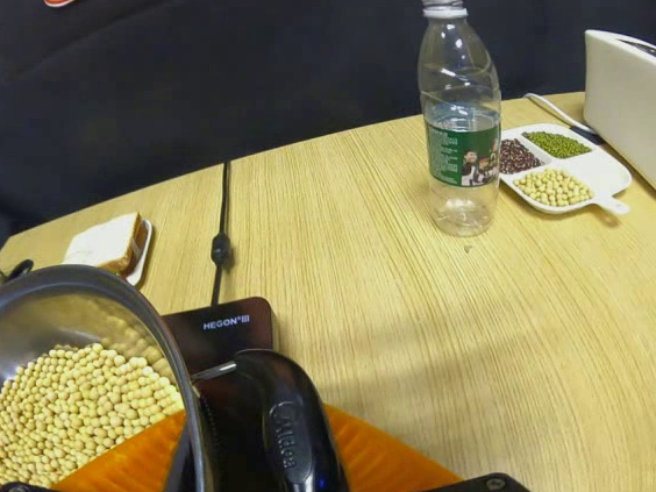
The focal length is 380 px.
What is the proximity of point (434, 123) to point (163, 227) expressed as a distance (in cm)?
35.9

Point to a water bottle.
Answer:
(458, 116)

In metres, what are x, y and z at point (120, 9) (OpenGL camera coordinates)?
(-0.264, 0.383, -0.363)

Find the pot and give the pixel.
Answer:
[13,333]

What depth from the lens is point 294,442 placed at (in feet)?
0.323

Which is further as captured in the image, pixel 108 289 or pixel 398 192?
pixel 398 192

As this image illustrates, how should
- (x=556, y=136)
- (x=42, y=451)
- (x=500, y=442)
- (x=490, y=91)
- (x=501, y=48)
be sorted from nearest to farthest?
(x=42, y=451)
(x=500, y=442)
(x=490, y=91)
(x=556, y=136)
(x=501, y=48)

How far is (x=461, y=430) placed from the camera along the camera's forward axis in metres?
0.203

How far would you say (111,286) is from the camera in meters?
0.154

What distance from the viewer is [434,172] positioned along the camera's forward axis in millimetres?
307

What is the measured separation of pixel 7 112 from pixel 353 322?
641mm

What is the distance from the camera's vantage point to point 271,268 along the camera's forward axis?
0.358m

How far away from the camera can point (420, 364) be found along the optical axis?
0.250 meters

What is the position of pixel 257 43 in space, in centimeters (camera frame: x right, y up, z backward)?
(-8.7, 33.9, -47.1)

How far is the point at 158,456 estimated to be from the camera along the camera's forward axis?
0.091m

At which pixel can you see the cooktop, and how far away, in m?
[226,327], 0.244 m

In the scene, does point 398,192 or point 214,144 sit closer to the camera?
point 398,192

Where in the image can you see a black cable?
(223, 218)

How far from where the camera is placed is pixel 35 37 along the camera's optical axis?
34.0 cm

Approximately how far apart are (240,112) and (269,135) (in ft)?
0.221

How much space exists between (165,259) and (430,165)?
0.303 meters
